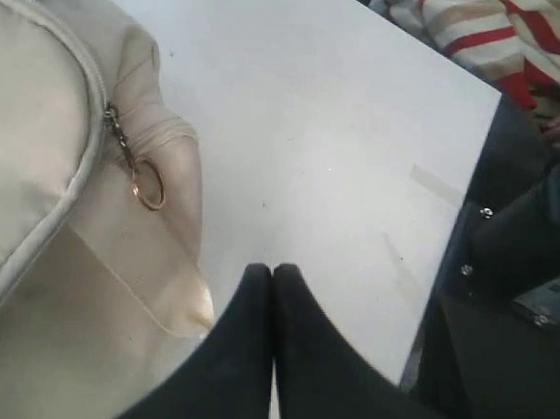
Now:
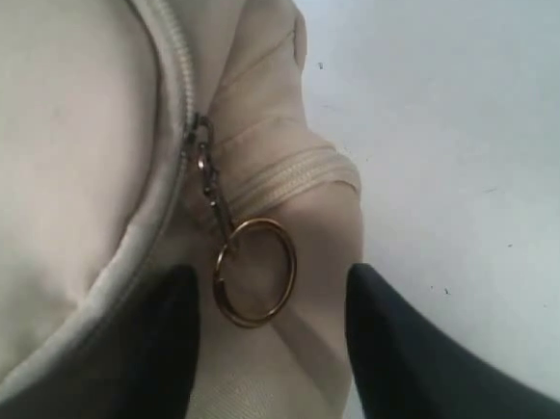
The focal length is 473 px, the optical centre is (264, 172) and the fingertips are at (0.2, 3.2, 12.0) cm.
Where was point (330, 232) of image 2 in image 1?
[182, 164]
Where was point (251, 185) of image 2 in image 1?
[135, 137]
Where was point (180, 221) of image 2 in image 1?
[101, 157]
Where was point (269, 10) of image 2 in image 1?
[137, 41]
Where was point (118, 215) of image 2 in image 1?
[75, 154]
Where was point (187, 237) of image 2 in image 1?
[105, 166]
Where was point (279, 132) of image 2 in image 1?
[148, 111]
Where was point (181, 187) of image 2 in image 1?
[104, 139]
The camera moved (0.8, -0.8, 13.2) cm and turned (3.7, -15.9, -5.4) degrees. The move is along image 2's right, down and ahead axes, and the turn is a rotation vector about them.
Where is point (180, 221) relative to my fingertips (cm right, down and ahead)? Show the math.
Match in image 1: (101, 157)
Lens distortion: small
With the camera's turn undone = (101, 157) rotated by (-3.7, 15.9, 5.4) degrees = (239, 179)
Parallax in x = 239 - 180 = 59 px
Pixels from centre = 239 - 264 = -25 px
Depth = (focal length * move right - pixels from centre * move ahead) / parallax = (473 * 0.8 - (-25) * 13.2) / 59 = (378.4 - (-330)) / 59 = 708.4 / 59 = 12.0 cm
Right of the camera = (x - centre x) * depth / focal length = (180 - 264) * 12.0 / 473 = -2.1 cm
Down from the camera = (y - centre y) * depth / focal length = (221 - 172) * 12.0 / 473 = 1.2 cm
Offset = (right, down, depth) - fingertips = (-2.1, 1.2, 12.0) - (0.2, 3.2, 12.0) = (-2.3, -2.0, 0.0) cm
Is that point where the fingertips would close? no
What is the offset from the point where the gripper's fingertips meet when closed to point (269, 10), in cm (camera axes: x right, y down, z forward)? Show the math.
Match in image 1: (137, 41)
Lens distortion: small
With the camera's turn undone = (137, 41) rotated by (-3.7, 15.9, 5.4) degrees = (283, 72)
Parallax in y = 72 - 10 = 62 px
Pixels from centre = 72 - 172 = -100 px
Depth = (focal length * move down - pixels from centre * move ahead) / parallax = (473 * (-0.8) - (-100) * 13.2) / 62 = (-378.4 - (-1320)) / 62 = 941.6 / 62 = 15.2 cm
Right of the camera = (x - centre x) * depth / focal length = (269 - 264) * 15.2 / 473 = 0.2 cm
Down from the camera = (y - centre y) * depth / focal length = (10 - 172) * 15.2 / 473 = -5.2 cm
Offset = (right, down, depth) - fingertips = (0.2, -5.2, 15.2) - (0.2, 3.2, 12.0) = (0.0, -8.4, 3.2) cm
Is that point where the fingertips would close? no
